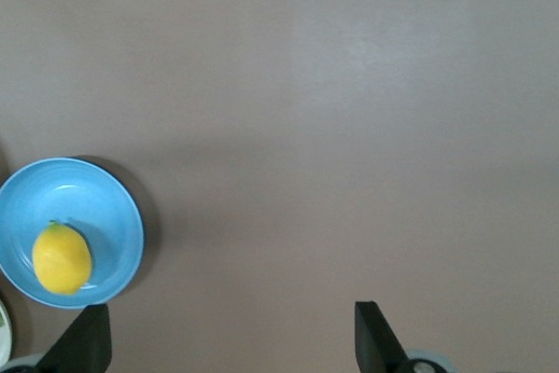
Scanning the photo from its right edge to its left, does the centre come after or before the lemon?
before

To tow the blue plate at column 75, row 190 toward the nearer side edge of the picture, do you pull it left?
yes

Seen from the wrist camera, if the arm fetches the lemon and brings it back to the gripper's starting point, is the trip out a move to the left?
yes

